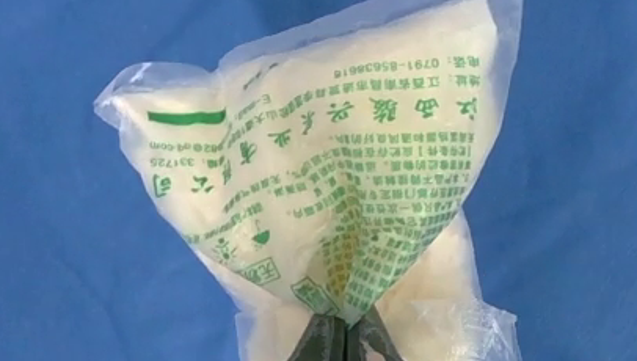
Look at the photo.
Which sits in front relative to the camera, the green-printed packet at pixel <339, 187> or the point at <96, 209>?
green-printed packet at pixel <339, 187>
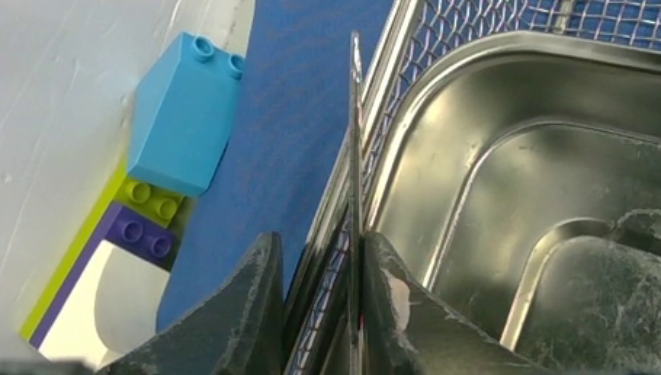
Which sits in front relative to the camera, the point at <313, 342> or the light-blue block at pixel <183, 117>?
point at <313, 342>
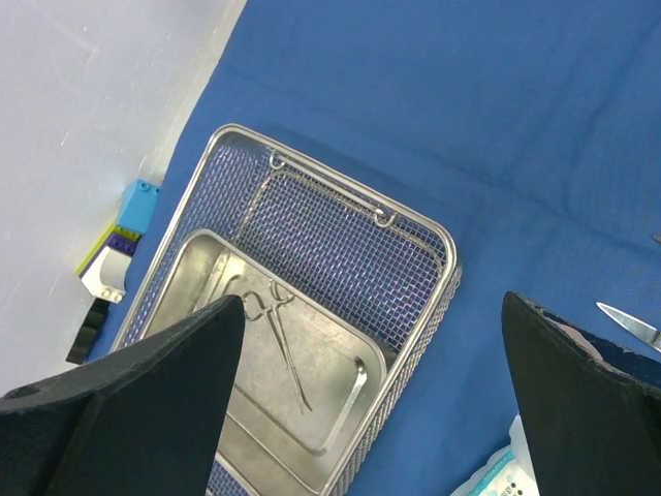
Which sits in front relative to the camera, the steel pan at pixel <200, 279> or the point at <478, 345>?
point at <478, 345>
